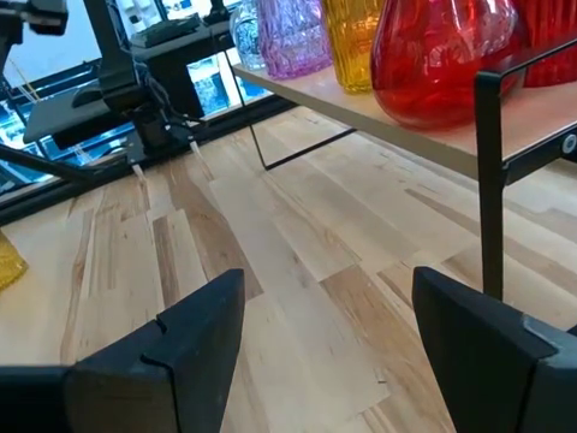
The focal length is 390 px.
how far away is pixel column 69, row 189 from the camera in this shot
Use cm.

68.5

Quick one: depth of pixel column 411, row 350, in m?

0.255

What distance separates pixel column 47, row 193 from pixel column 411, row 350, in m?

0.677

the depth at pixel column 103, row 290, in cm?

41.6

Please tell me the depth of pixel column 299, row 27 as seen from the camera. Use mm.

323

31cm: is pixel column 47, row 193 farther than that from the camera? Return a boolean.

true

